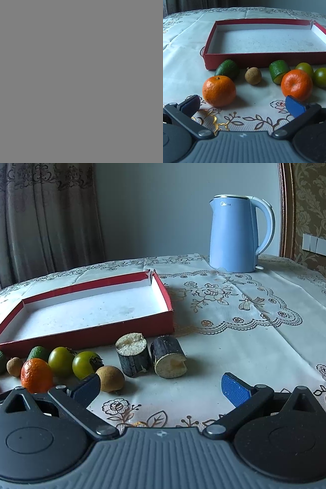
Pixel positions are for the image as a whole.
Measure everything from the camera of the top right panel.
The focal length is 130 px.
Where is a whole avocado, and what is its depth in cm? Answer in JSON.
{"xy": [228, 69], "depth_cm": 19.2}
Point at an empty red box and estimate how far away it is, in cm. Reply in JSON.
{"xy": [274, 58], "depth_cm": 21.3}
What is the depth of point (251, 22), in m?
0.361
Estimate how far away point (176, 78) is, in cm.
20.9
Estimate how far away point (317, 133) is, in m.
0.053
